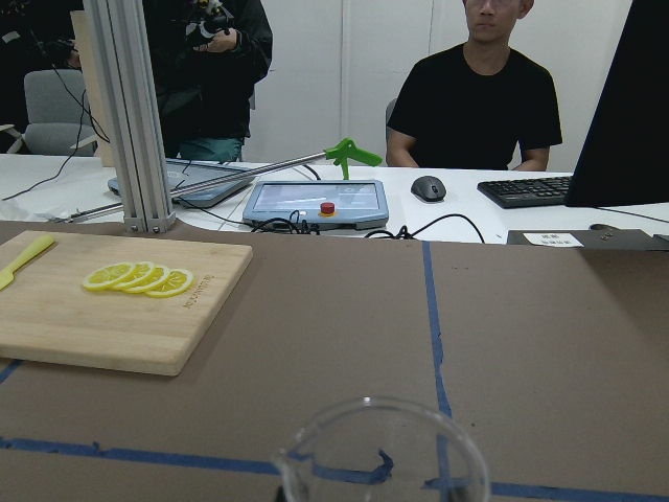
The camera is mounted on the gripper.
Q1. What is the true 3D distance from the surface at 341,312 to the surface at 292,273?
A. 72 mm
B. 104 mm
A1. B

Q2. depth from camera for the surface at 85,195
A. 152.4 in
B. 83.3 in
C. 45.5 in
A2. C

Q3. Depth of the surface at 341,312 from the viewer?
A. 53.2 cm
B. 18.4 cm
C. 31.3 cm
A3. A

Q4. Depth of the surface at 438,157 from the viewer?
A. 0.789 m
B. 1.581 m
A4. B

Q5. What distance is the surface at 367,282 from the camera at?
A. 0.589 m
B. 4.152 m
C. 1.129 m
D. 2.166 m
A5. A

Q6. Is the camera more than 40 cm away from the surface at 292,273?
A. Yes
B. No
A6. A

